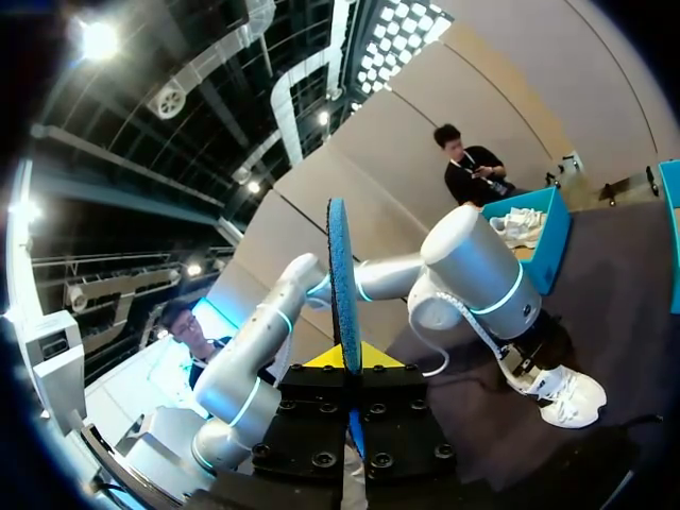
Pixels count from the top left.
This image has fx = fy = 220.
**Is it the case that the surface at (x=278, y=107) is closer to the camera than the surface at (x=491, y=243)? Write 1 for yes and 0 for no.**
0

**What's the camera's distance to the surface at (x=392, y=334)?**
I'd say 1.85 m.

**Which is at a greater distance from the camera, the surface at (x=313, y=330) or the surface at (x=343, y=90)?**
Farther: the surface at (x=343, y=90)

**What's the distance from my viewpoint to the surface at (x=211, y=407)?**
About 0.27 m.

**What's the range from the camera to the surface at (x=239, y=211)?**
Looks like 5.86 m.

